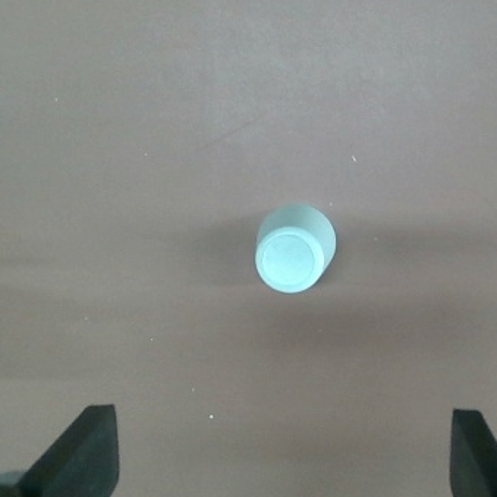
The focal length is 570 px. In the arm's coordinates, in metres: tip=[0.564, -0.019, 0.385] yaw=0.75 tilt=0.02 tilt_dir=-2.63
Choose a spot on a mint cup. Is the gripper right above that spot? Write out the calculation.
Mint cup: at (292, 248)
Spot straight below the gripper: (319, 247)
Offset right in the image ≈ -0.021 m
Offset up in the image ≈ 0.001 m
Image right, in the arm's axes = (cos(yaw), sin(yaw)) = (cos(0.75), sin(0.75)) = (0.732, 0.682)
Image up, in the arm's axes = (-sin(yaw), cos(yaw)) = (-0.682, 0.732)
Move = offset right × image right + offset up × image up = -0.021 × (0.732, 0.682) + 0.001 × (-0.682, 0.732) = (-0.016, -0.014) m
New position = tip + move = (0.564, -0.019) + (-0.016, -0.014) = (0.548, -0.033) m
Length of the move = √((-0.016)² + (-0.014)²) = 0.021 m
Lined up (within 0.02 m)? 0.021 ≥ 0.02, so no
